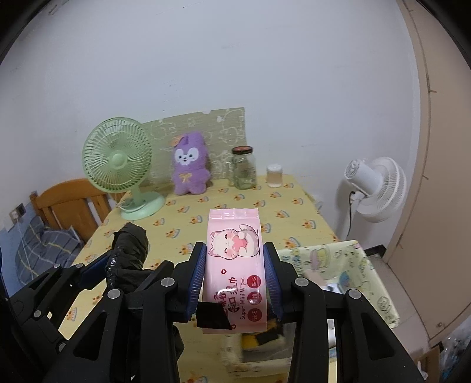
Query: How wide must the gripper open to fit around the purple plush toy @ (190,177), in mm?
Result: 118
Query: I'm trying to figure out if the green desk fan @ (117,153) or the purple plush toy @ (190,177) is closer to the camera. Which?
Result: green desk fan
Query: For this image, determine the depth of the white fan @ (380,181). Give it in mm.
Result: 547
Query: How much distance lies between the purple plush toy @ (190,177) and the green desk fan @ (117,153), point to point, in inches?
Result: 11
